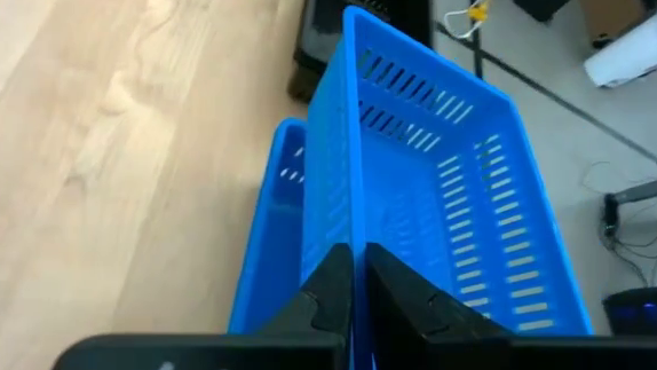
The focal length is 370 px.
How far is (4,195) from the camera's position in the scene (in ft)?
0.618

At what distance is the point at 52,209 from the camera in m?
0.196

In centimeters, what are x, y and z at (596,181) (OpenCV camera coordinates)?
(161.3, -2.0, 225.5)

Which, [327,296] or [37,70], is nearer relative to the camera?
[327,296]

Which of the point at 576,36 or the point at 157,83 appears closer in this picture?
the point at 157,83

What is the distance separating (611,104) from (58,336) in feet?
11.518

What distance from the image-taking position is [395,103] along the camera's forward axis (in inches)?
7.76

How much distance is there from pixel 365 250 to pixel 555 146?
2.454 metres

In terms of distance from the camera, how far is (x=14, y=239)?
0.603 ft

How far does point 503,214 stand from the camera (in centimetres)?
18.2

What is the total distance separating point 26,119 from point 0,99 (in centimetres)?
1.7

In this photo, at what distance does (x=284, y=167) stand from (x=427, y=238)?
8.9cm

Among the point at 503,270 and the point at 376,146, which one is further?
the point at 376,146

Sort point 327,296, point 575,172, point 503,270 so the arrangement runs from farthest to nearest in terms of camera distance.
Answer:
point 575,172, point 503,270, point 327,296

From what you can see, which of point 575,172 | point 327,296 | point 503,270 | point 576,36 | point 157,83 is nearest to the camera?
point 327,296

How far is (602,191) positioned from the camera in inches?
88.41

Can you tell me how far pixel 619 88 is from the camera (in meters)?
2.996

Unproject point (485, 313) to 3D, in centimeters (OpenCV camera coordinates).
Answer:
(7.3, 6.0, 17.2)

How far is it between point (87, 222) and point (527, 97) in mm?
2445

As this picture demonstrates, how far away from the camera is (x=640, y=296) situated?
176.7 centimetres

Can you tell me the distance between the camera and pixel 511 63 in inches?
89.04

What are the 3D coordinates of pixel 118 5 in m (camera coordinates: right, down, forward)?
(-0.148, -0.127, 0.260)

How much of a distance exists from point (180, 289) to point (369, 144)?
13.7cm
